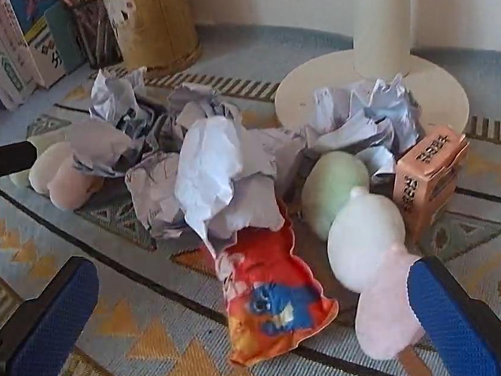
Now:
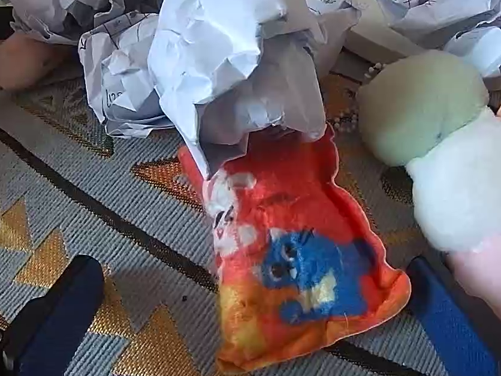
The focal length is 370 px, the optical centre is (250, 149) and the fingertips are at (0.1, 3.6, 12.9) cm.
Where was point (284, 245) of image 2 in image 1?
[261, 291]
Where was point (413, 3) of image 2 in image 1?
[327, 130]
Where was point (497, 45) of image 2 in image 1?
[385, 155]
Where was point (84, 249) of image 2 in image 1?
[144, 309]
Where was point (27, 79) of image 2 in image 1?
[81, 199]
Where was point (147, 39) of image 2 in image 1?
[172, 177]
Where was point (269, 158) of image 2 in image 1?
[252, 243]
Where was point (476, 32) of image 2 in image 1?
[372, 148]
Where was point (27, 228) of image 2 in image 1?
[103, 300]
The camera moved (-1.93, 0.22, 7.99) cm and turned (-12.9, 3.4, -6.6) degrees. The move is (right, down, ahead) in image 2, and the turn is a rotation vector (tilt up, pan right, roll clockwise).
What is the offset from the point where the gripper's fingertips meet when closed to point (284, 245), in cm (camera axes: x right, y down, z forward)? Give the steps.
Same point in image 1: (261, 291)
Lens distortion: small
Without the rotation = (261, 291) rotated by (12.9, -3.4, 6.6) degrees = (228, 201)
Parallax in x = 228 - 284 = -56 px
Pixels from centre = 228 - 250 = -22 px
Depth = (focal length · move right - pixels from centre · move ahead) / parallax = (370 · (-1.93) - (-22) · 7.99) / (-56) = (-714.1 - (-175.78)) / (-56) = -538.32 / (-56) = 9.6 cm
Right of the camera = (x - centre x) · depth / focal length = (284 - 250) · 9.6 / 370 = 0.9 cm
Down from the camera = (y - centre y) · depth / focal length = (245 - 149) · 9.6 / 370 = 2.5 cm
From the fingertips = (right, down, depth) - fingertips = (0.9, 2.5, 9.6) - (0.1, 3.6, 12.9) = (0.8, -1.1, -3.3) cm
Between the fingers? no
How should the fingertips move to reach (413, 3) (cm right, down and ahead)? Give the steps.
Same point in image 1: (327, 130)
Lens distortion: too large to triangulate
Depth by eye ≈ 12.5 cm
Right of the camera ≈ 6.3 cm
Down from the camera ≈ -5.6 cm
From the fingertips = (right, down, depth) - fingertips = (6.3, -5.6, 12.5) - (0.1, 3.6, 12.9) = (6.2, -9.2, -0.4) cm
Between the fingers? no
